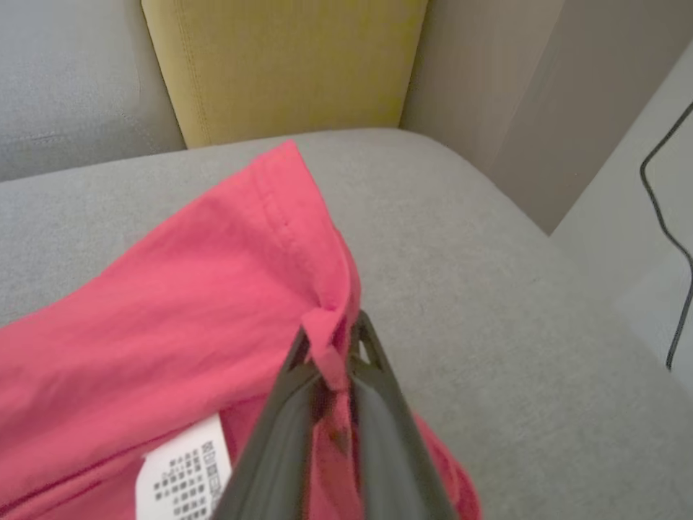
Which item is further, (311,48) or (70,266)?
(311,48)

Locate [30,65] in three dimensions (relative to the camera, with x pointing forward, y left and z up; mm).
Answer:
(451, 410, 255)

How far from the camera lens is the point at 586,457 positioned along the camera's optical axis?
190 millimetres

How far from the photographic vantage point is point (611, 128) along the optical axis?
0.48m

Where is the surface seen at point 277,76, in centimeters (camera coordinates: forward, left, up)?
(41.8, 7.8, 20.8)

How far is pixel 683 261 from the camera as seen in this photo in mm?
468

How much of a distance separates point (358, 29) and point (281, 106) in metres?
0.12

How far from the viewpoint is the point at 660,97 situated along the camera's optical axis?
46.6 cm

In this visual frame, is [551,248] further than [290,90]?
No

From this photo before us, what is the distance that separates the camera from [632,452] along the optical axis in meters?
0.20

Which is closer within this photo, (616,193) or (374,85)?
(374,85)

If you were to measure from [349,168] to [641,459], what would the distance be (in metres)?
0.31

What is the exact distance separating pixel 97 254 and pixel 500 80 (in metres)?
0.42

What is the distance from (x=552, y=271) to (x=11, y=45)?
28.69 inches

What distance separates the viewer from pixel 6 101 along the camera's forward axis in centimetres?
40.2

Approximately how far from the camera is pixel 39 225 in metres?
0.25

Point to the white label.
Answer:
[185, 474]

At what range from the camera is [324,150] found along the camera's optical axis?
0.38m
